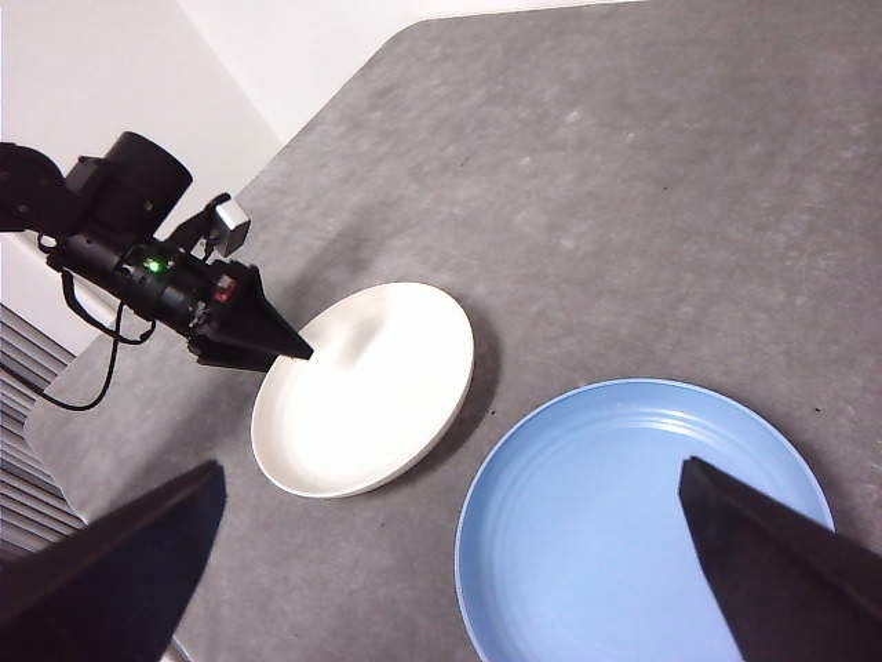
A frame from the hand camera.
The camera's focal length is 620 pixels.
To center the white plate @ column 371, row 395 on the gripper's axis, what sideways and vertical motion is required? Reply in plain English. Aligning the claw with the white plate @ column 371, row 395 in the gripper frame takes 0.065 metres to the left and 0.159 metres down.
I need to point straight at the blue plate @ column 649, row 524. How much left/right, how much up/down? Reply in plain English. The gripper is lined up with the blue plate @ column 649, row 524 once it moves 0.111 metres to the right and 0.158 metres down.
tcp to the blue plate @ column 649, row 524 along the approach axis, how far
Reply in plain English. Depth-wise, along the approach, the blue plate @ column 649, row 524 lies in front of the fingers by 0.184 metres.
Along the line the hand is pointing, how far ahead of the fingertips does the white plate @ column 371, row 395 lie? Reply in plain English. The along-axis distance from the fingertips to the white plate @ column 371, row 395 works out to 0.345 metres.
